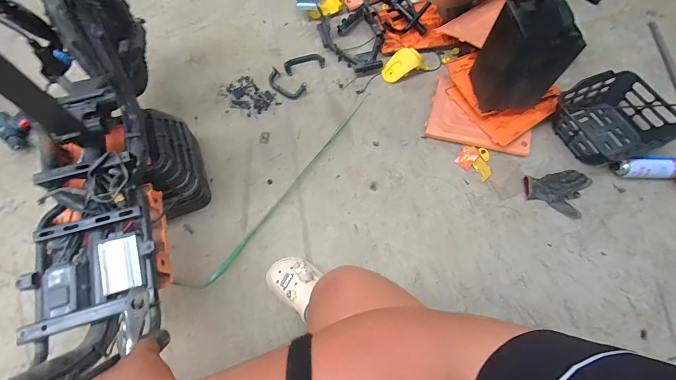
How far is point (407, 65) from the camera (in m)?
1.109
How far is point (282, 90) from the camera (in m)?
1.114
